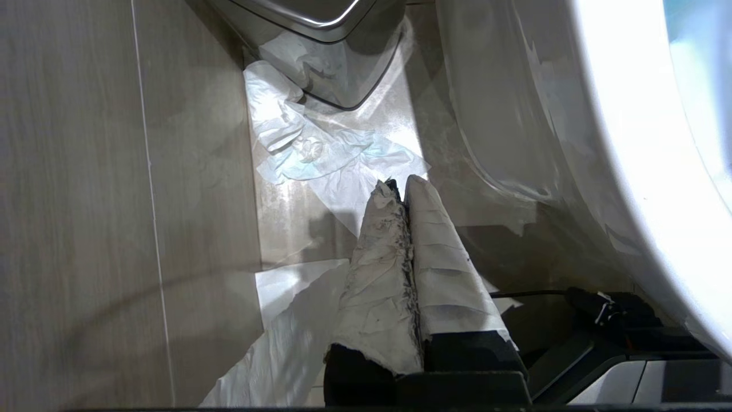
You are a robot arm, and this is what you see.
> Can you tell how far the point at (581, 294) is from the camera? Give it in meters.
approximately 0.504 m
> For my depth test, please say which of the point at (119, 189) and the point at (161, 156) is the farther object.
the point at (161, 156)
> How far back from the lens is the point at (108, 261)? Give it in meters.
approximately 0.298 m
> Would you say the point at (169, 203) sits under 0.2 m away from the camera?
no
